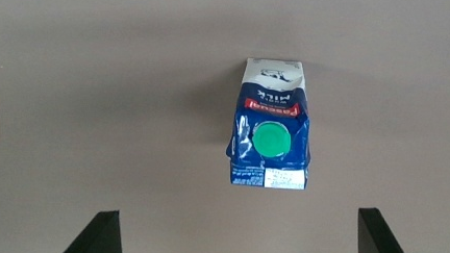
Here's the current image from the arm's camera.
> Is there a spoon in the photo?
No, there is no spoon in view.
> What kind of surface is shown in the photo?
A plain greyish-beige surface
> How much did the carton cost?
Can't tell from the photo
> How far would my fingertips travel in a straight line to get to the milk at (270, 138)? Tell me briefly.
From the end effector fingertips to the milk at (270, 138) it is 0.202 metres.
